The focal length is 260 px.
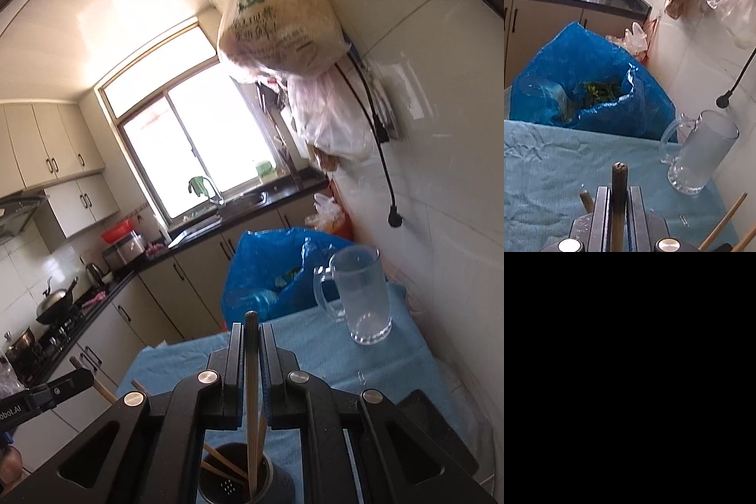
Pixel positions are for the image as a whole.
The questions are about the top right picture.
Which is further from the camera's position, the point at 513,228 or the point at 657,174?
the point at 657,174

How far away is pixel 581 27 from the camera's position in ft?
2.21

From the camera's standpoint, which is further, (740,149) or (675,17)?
(675,17)

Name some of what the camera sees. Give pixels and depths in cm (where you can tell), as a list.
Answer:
- blue bag (579, 81): 75.6 cm
- dark-topped chopstick (620, 212): 11.5 cm
- glass mug (700, 153)

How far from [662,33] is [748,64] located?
58.8cm

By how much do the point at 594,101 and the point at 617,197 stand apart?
68.6 centimetres

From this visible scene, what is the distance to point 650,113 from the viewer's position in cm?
69.9

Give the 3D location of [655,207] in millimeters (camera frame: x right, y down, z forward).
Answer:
(45, 141, 438)

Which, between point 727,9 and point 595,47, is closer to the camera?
point 727,9

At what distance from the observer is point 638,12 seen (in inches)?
51.29

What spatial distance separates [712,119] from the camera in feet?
1.49

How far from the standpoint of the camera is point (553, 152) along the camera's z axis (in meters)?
0.46

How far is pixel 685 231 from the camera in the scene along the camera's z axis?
414 millimetres

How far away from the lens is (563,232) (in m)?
0.34

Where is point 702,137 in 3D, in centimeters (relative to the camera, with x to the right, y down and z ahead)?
(12.3, 1.9, 43.0)

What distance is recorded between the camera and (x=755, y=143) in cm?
57.5

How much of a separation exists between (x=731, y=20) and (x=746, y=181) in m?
0.39

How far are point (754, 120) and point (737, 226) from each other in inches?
10.46
